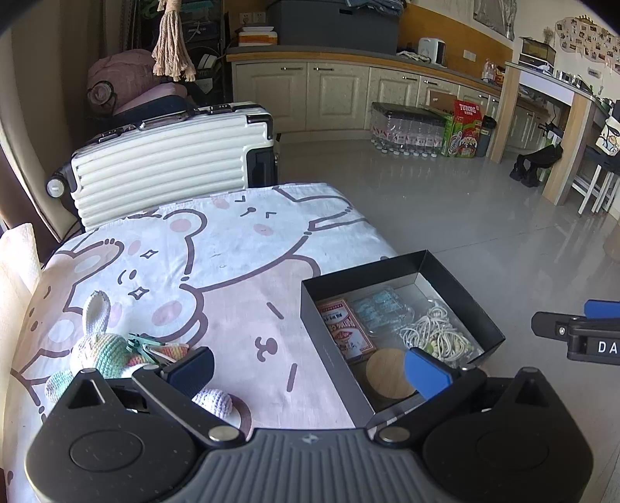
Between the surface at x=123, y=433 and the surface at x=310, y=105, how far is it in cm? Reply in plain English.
154.4 centimeters or so.

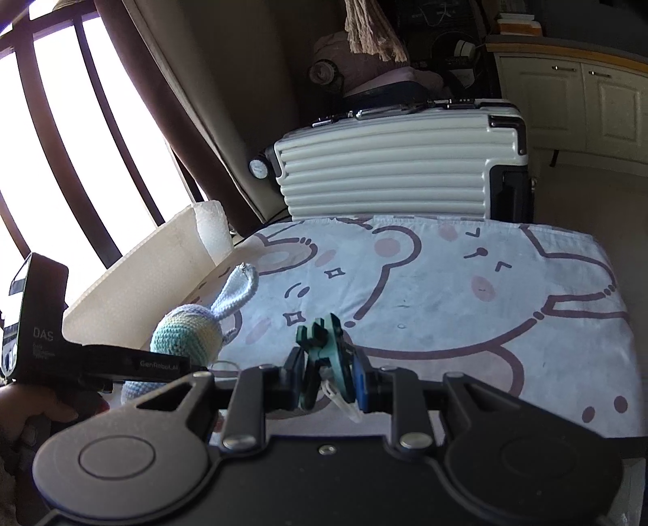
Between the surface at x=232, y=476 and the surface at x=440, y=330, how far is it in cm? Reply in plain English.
30.8 centimeters or so.

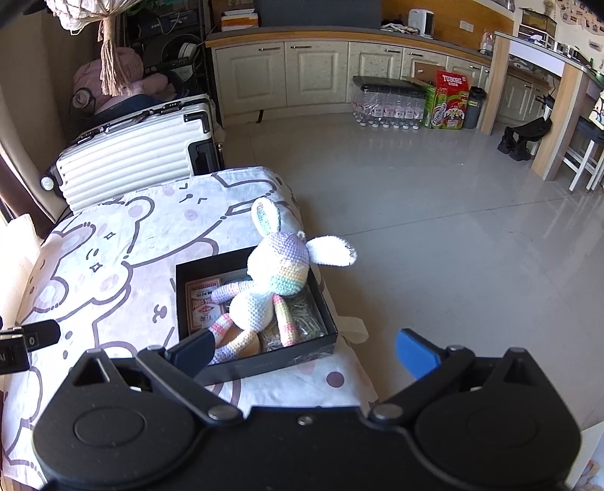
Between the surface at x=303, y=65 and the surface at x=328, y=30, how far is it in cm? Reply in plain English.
24.4 centimeters or so.

